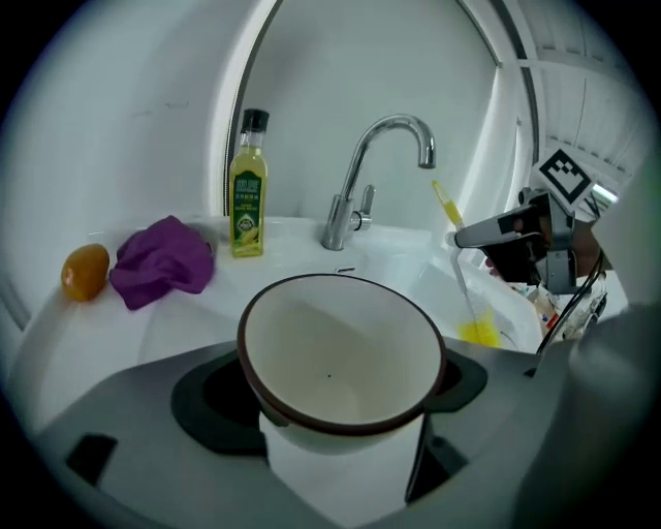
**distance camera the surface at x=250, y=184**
Estimated at 17.2 cm.

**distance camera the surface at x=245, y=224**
Estimated at 19.6 cm.

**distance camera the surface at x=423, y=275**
Estimated at 42.3 cm.

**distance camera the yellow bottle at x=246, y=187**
Estimated at 17.1 cm.

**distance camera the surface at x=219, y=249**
Estimated at 21.0 cm.

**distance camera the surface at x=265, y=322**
Estimated at 7.6 cm.

